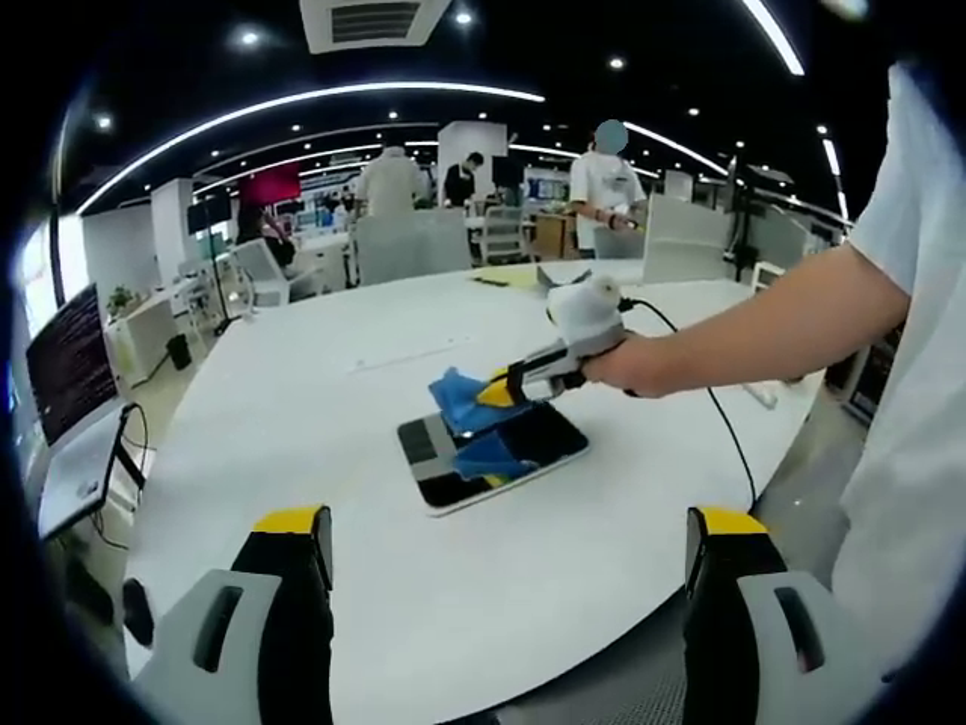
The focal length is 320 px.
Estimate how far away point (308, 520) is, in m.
0.084
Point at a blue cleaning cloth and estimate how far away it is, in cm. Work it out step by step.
Pixel: (455, 391)
Endpoints: (429, 386), (498, 422)
Span in pixels = sqrt((498 - 429)^2 + (422 - 386)^2) = 78 px
Real span: about 9.9 cm
Depth = focal length * real span / span in pixels = 320 * 9.9 / 78 = 40.6 cm
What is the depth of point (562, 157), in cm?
522.2
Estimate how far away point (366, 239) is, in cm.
107.0
